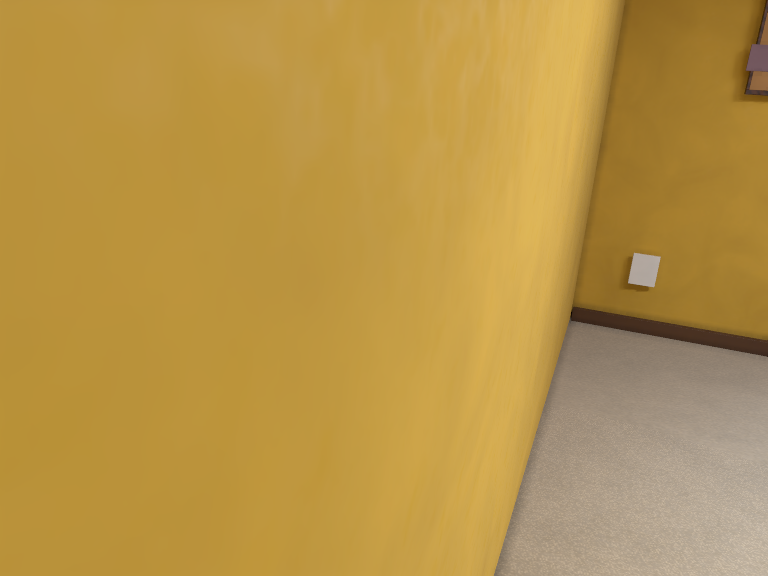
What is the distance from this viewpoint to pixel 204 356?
23.5 centimetres

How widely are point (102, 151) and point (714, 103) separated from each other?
4.125m

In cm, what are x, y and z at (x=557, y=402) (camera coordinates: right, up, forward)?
(83.4, -55.0, 291.5)

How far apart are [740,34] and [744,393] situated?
2.031m

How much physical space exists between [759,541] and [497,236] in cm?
187.3

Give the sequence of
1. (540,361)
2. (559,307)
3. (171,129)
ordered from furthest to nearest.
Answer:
1. (559,307)
2. (540,361)
3. (171,129)

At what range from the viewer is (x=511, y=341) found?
3.879ft

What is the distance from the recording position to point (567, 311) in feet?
11.730

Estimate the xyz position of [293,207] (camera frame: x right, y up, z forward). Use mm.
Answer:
(-42, 37, 280)

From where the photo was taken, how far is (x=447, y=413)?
0.707 meters

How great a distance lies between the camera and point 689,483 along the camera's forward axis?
232.9cm

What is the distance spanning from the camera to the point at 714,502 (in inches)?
87.45

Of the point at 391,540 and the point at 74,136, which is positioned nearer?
the point at 74,136

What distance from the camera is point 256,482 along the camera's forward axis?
293 mm

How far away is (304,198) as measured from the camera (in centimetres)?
28.9

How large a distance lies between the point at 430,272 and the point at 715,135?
3776 mm

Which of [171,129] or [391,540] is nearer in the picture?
[171,129]

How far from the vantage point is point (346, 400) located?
0.388 meters

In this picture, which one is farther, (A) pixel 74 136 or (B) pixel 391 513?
(B) pixel 391 513

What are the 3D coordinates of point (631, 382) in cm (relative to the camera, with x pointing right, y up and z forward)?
(131.1, -50.1, 321.3)

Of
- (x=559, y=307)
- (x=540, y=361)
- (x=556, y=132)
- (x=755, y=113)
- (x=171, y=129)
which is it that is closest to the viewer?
(x=171, y=129)

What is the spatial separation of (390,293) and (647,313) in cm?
398.7

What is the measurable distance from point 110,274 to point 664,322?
13.940 ft
